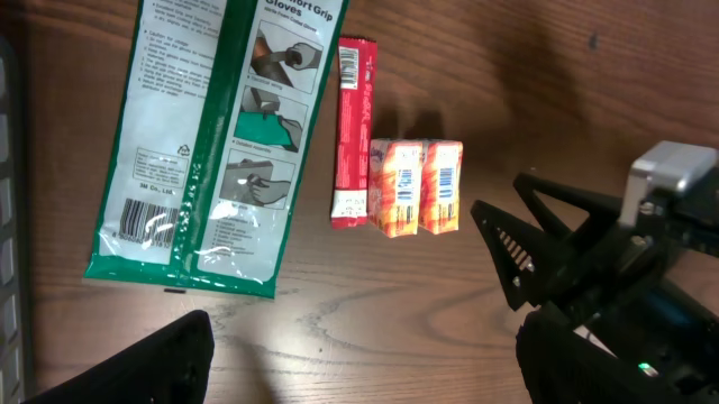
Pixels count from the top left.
[request] Which sits in front relative to the camera, the glove pack at 202,134 or the surface at 309,271? Answer in JSON.
[reply] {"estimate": "glove pack at 202,134"}
[request] From the camera, how far is the surface at 266,65 (cm)? Answer in JSON.
[reply] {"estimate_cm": 26.7}
[request] For this image, is the camera closer to the surface at 667,61 or not, when compared with the surface at 225,189? Answer in JSON.
[reply] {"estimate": false}
[request] ok so the surface at 303,250 and the surface at 84,137, which one is further away from the camera in this shot
Answer in JSON.
[reply] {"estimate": "surface at 303,250"}
[request] What is the true 3D distance from the surface at 84,137 to the surface at 3,236 (cm)? Answer in JSON.
[reply] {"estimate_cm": 8.2}
[request] From where this photo was taken, how far away is the surface at 3,236 (cm)? Answer in JSON.
[reply] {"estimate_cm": 20.8}
